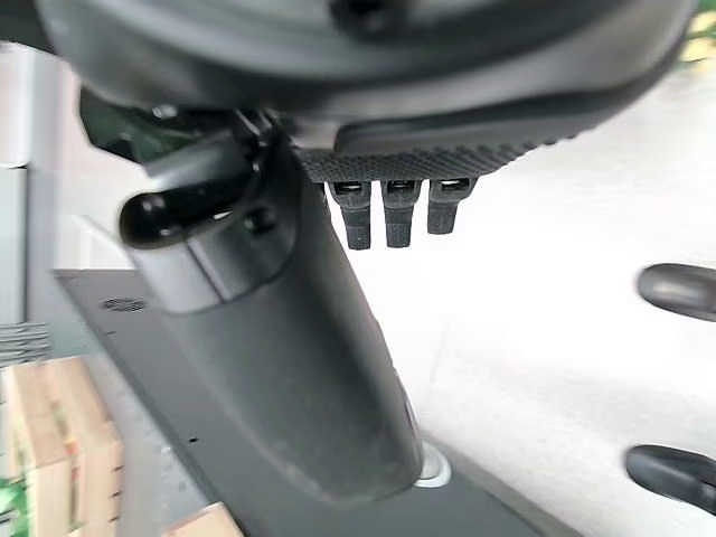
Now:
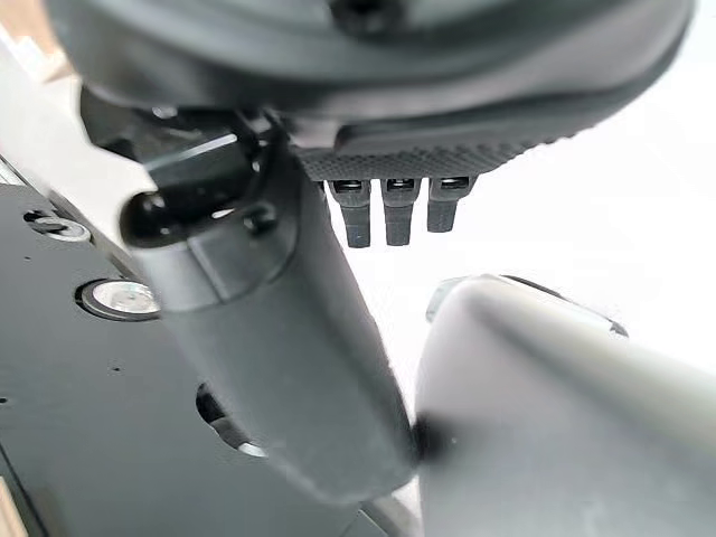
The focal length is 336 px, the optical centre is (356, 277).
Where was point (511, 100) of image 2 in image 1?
on the gripper
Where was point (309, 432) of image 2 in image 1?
moved
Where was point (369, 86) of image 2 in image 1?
on the gripper
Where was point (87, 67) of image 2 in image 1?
on the gripper
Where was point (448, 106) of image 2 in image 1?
on the gripper
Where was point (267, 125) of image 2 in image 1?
on the gripper
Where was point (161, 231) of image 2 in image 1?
on the gripper
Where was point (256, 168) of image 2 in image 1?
on the gripper
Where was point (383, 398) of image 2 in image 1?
on the gripper
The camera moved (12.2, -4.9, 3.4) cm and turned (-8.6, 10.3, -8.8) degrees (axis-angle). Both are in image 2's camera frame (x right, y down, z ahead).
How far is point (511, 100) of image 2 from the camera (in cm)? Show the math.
Same point in image 1: it moves with the camera, so can't triangulate
Depth by eye ≈ 5.7 cm
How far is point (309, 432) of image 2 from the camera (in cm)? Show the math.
Same point in image 1: it moved, so can't triangulate
Depth by eye ≈ 7.2 cm
